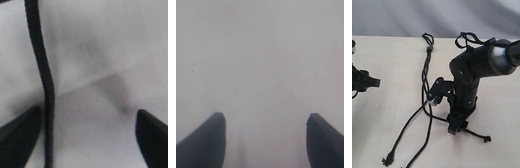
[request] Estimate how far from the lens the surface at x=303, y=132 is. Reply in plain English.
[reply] The camera is 0.217 m from the surface at x=303, y=132.
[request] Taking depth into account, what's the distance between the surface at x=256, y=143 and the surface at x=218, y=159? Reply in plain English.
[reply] Close to 0.106 m.
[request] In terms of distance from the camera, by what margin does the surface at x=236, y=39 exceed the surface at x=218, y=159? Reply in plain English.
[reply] 0.135 m behind.
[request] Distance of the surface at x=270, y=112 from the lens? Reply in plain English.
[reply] 0.221 m or so.
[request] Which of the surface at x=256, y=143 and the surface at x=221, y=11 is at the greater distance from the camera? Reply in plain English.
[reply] The more distant is the surface at x=221, y=11.
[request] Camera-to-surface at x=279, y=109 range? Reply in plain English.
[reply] Its depth is about 0.223 m.
